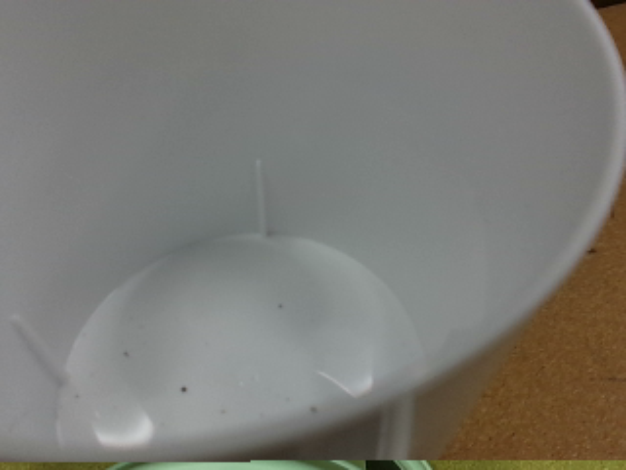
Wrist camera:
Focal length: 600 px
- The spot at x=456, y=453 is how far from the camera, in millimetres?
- Around 384 mm.
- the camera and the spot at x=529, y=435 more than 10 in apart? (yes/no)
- Yes.
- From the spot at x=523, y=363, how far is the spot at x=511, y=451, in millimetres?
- Around 70 mm.
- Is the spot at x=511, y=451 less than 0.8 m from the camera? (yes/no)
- Yes.
